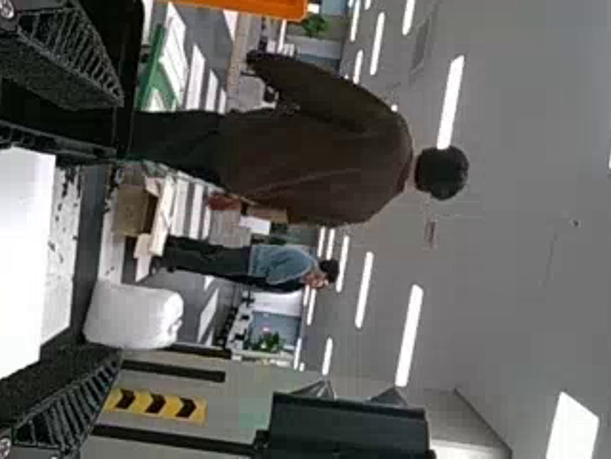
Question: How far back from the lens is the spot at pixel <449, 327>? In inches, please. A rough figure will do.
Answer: 147 inches

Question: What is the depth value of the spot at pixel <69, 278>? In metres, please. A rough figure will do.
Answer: 2.15 metres

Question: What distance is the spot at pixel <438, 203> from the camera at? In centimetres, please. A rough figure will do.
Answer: 449 centimetres

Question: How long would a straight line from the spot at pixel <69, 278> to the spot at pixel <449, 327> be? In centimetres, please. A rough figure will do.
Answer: 304 centimetres

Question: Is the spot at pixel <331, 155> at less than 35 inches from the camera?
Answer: No

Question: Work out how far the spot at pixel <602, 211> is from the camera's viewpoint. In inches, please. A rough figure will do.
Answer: 88 inches

